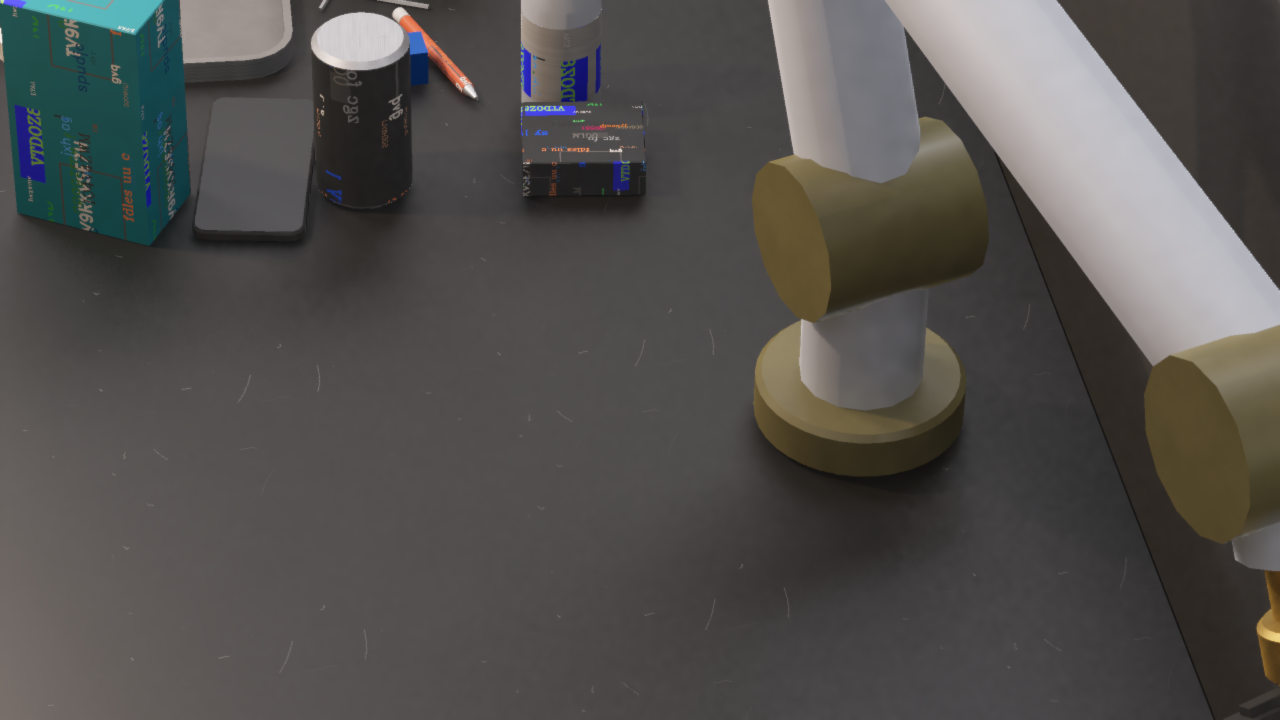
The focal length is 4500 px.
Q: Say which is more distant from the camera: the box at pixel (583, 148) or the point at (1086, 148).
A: box at pixel (583, 148)
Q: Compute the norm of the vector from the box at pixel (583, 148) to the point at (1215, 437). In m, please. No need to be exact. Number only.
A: 0.8
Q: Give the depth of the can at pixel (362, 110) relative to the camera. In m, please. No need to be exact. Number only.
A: 3.0
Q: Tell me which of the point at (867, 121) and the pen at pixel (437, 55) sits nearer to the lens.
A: point at (867, 121)
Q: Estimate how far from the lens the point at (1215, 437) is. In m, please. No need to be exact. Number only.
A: 2.3
